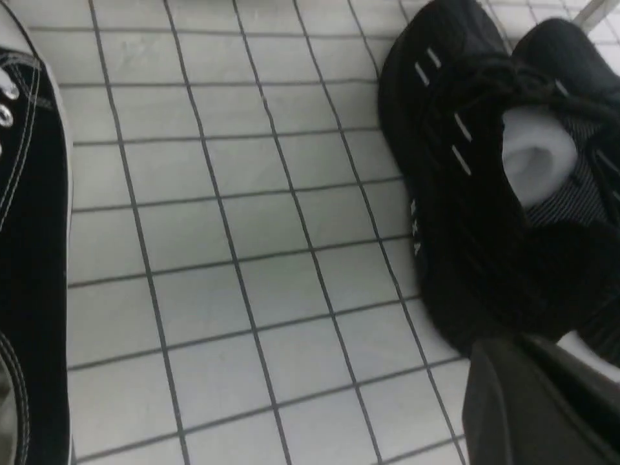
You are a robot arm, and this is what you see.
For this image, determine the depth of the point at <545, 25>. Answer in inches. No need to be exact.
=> 18in
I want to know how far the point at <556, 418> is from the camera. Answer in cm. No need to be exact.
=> 9cm
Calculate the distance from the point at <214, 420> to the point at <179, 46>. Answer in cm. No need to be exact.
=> 24cm
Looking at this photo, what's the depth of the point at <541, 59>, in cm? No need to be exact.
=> 44cm
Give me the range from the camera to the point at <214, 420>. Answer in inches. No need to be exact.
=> 11in
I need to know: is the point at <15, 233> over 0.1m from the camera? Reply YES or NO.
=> YES
